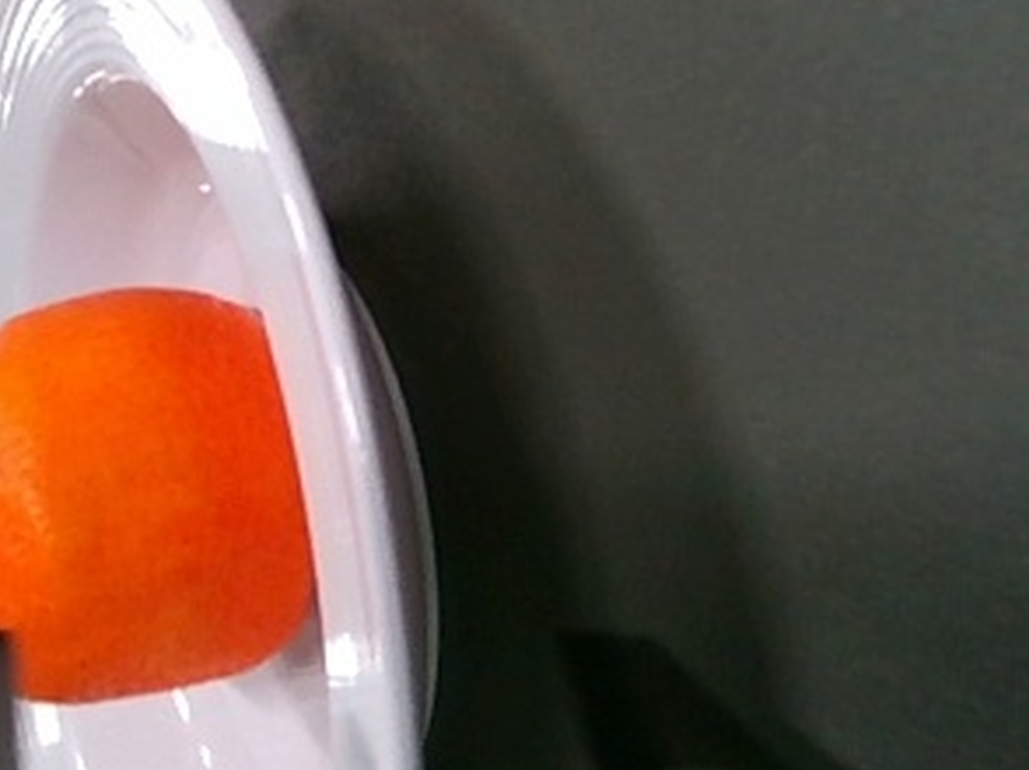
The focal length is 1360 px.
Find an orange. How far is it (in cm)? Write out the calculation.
Pixel: (124, 505)
Edges: (93, 296), (143, 692)
Apparent size = sqrt((143 - 93)^2 + (692 - 296)^2) = 399 px
Real size: about 6.0 cm
Distance from the camera = focal length * real size / apparent size = 1360 * 6.0 / 399 = 20.5 cm
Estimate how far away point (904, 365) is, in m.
0.121
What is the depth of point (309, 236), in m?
0.141
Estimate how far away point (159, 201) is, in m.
0.257
